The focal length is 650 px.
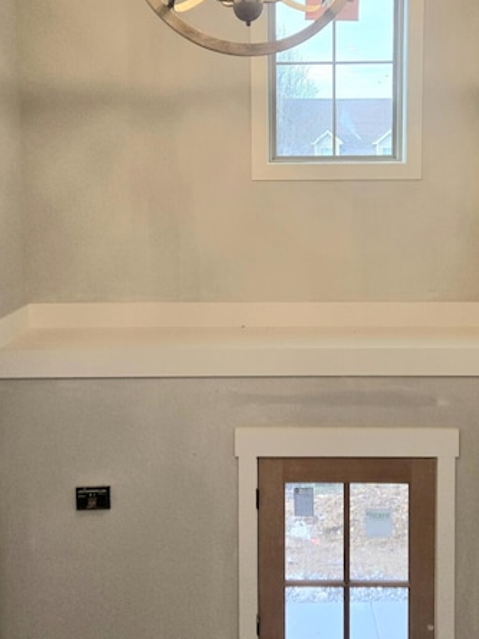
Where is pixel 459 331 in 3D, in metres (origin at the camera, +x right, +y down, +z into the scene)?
(1.01, 0.05, 2.96)

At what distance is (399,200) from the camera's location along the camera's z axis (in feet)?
9.94

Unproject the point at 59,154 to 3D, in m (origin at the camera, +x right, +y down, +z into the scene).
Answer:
(-0.85, -0.78, 3.05)

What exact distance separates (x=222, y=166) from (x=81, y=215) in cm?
71

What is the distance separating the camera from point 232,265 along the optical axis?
3111 mm

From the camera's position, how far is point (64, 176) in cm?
306

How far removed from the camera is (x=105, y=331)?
3.15 meters

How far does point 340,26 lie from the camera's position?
297 cm

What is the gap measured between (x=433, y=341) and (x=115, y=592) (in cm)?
172

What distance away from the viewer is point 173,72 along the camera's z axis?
9.69 ft

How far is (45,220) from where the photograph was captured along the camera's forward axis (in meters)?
3.11

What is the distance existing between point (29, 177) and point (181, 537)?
1762mm

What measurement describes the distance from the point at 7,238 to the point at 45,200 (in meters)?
0.28

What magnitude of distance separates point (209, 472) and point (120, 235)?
1.16 metres

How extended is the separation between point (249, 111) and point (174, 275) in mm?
854

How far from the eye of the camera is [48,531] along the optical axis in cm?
294

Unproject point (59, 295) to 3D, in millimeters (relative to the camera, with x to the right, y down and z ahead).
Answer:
(-858, -125, 3186)

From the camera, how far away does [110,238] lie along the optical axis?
10.2ft
